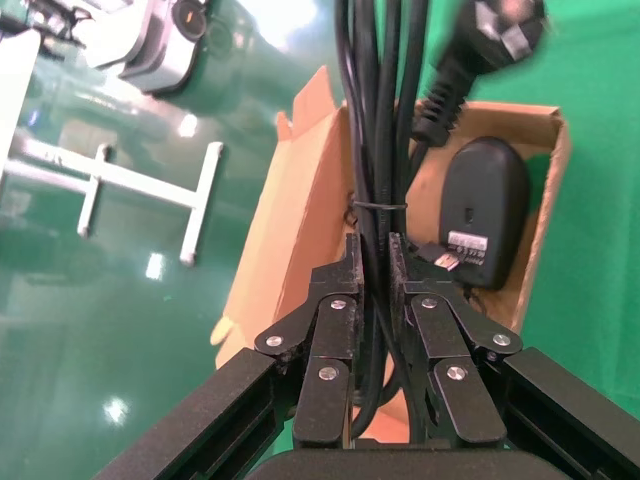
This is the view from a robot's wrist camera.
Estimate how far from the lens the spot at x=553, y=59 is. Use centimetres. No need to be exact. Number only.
29
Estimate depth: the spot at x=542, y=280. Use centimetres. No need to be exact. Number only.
27
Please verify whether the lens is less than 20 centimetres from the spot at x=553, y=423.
yes
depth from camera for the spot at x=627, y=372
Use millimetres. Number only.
236
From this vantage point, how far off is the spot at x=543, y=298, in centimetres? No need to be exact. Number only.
27
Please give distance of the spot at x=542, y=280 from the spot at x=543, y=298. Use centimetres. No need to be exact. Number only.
1
